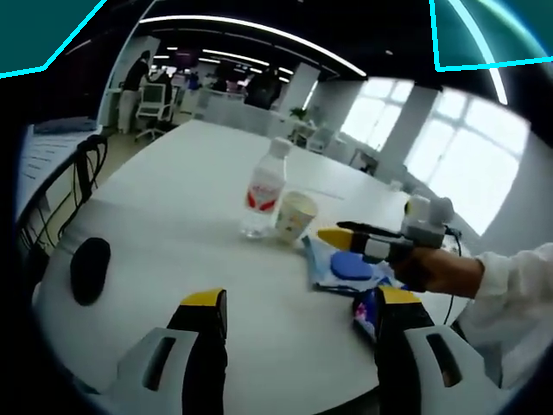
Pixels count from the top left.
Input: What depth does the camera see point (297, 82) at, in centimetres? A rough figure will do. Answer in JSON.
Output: {"estimate_cm": 447}
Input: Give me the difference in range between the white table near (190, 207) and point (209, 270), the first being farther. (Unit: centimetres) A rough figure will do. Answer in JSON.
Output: {"estimate_cm": 9}
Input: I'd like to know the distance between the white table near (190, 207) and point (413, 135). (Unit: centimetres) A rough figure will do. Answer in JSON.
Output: {"estimate_cm": 327}
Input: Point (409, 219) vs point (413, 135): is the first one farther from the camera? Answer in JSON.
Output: {"estimate": false}
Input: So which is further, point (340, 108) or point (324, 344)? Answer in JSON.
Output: {"estimate": "point (340, 108)"}
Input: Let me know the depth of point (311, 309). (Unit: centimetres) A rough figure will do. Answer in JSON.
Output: {"estimate_cm": 25}
